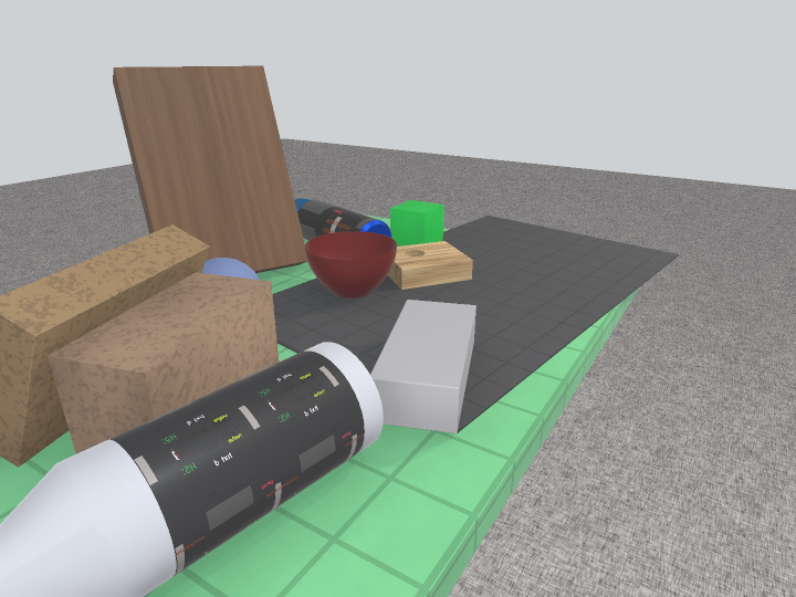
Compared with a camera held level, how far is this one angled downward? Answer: Approx. 24 deg.
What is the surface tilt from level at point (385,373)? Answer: Approx. 1 deg.
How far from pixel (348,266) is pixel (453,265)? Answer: Approx. 12.6 cm.
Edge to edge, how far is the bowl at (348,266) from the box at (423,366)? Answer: Approx. 7.1 cm.
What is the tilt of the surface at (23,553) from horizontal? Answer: Approx. 42 deg.
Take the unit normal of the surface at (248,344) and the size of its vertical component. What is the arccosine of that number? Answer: Approx. 90 deg.
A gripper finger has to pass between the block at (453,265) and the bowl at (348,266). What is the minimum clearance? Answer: Approx. 0.8 cm.
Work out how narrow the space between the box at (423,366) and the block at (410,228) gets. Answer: Approx. 22.2 cm.
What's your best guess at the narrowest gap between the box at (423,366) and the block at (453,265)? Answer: Approx. 10.3 cm.
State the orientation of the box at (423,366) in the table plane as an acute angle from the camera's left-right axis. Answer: Approx. 78 deg.
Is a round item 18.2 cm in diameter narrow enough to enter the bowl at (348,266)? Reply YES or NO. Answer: NO.
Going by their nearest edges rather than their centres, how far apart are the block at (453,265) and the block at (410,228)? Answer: Approx. 3.1 cm.
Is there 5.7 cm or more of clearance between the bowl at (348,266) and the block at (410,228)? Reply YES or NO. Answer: YES.
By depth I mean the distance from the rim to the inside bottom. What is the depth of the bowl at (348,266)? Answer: Approx. 4.2 cm.
